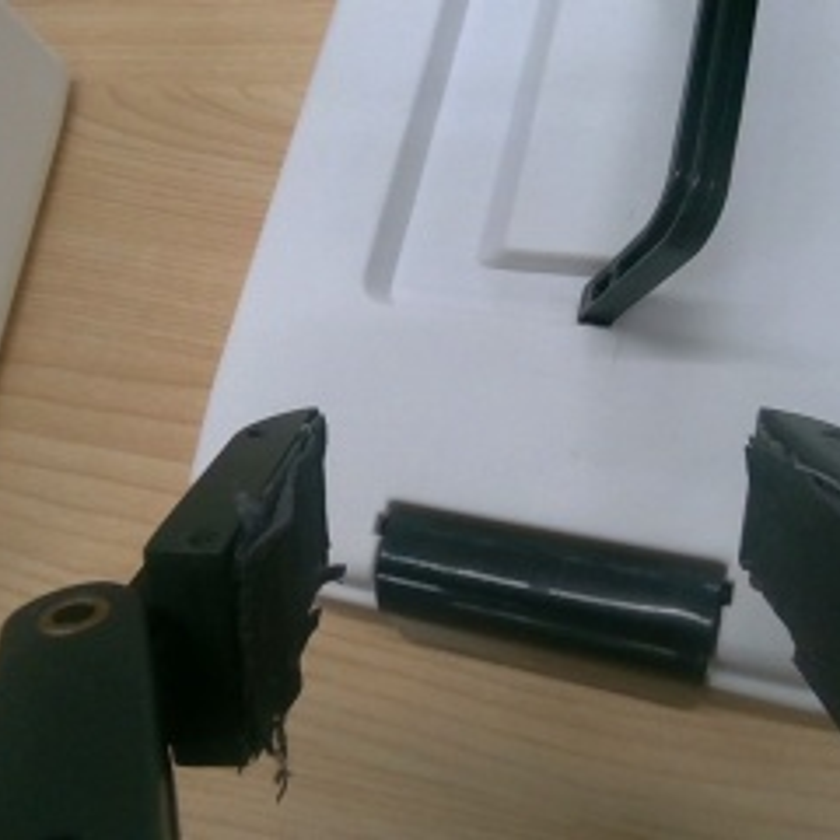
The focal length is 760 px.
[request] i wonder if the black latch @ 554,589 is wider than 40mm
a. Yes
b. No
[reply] b. No
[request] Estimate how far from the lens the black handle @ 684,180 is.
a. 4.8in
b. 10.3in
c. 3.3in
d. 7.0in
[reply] a. 4.8in
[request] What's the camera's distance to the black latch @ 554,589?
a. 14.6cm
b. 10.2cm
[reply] a. 14.6cm
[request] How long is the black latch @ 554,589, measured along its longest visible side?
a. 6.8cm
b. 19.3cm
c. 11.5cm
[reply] a. 6.8cm
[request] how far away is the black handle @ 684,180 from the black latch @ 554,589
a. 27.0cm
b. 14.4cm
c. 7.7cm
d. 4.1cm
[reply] c. 7.7cm
